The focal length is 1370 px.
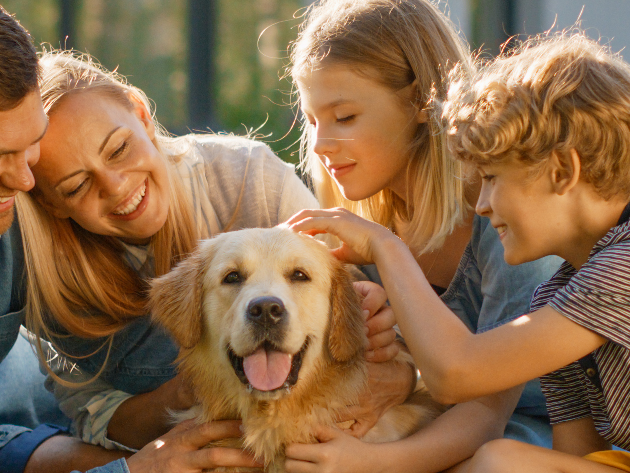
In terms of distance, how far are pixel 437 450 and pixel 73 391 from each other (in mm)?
1238

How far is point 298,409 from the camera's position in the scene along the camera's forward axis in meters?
3.62

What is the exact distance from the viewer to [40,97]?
3.57 m

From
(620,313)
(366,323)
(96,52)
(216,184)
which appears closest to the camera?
(620,313)

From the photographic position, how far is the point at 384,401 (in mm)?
3810

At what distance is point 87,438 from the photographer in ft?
13.4

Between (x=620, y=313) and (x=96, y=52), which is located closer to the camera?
(x=620, y=313)

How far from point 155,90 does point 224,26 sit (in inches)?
39.0

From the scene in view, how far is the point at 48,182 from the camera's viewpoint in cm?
384

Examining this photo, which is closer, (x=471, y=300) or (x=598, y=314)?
(x=598, y=314)

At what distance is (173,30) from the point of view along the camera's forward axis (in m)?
14.2

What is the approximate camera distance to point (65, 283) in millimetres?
3974

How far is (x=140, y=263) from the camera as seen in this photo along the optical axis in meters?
4.24

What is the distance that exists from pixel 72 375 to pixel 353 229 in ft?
4.09

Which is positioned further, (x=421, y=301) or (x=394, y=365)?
(x=394, y=365)

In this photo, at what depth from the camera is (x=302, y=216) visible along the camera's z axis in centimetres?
364

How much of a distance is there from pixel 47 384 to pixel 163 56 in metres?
10.0

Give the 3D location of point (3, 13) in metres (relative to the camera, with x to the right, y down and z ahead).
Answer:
(-0.76, -0.54, 3.35)

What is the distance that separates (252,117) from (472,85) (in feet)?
35.2

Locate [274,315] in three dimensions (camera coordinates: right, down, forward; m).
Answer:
(-0.10, 0.20, 3.45)

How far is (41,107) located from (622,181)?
56.9 inches

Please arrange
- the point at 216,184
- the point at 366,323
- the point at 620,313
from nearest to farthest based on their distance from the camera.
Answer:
the point at 620,313 < the point at 366,323 < the point at 216,184

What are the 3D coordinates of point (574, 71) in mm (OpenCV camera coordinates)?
(610, -386, 3261)
